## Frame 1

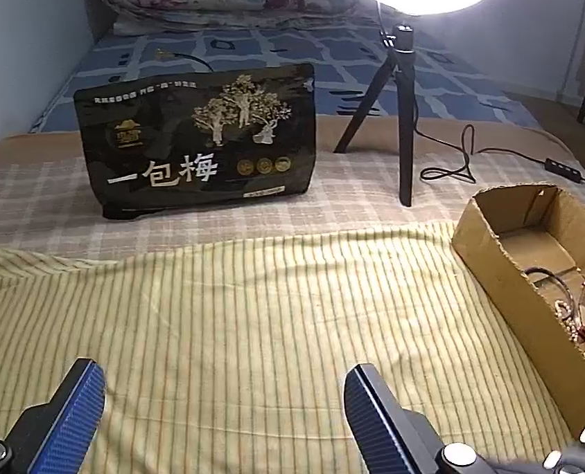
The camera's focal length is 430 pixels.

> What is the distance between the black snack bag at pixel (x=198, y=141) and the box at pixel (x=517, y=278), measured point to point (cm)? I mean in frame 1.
32.4 centimetres
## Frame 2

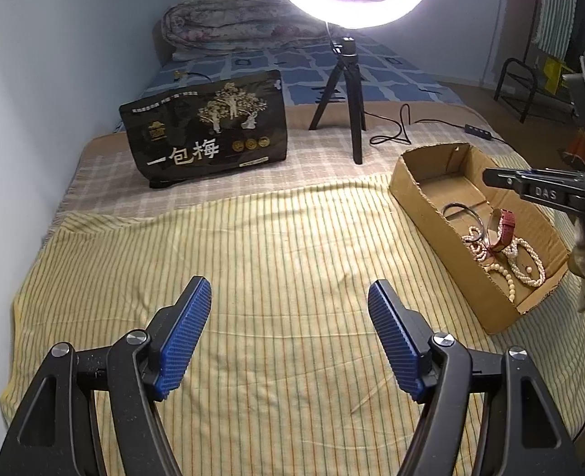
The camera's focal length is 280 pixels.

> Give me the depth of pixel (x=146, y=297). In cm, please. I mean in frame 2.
28.6 centimetres
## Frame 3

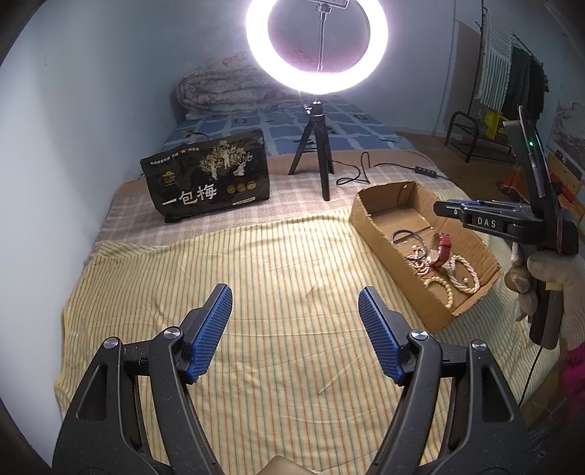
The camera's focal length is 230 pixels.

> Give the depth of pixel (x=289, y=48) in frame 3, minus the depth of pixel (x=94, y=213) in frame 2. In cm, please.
-7.9 centimetres
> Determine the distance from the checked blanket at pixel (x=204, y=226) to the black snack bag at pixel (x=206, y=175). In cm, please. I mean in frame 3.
9.7 centimetres
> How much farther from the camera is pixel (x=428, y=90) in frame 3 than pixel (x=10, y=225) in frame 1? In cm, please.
108.4 centimetres
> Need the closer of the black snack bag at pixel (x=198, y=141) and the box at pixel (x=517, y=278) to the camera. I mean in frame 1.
the box
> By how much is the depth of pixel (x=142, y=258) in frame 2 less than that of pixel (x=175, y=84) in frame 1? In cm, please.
5.2 centimetres
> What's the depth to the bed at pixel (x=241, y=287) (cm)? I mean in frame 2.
30.2 centimetres
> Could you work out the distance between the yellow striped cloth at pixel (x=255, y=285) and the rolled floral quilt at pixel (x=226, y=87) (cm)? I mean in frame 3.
100.9 centimetres
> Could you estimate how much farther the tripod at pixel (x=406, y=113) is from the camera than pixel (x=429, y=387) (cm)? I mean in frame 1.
15.3 centimetres
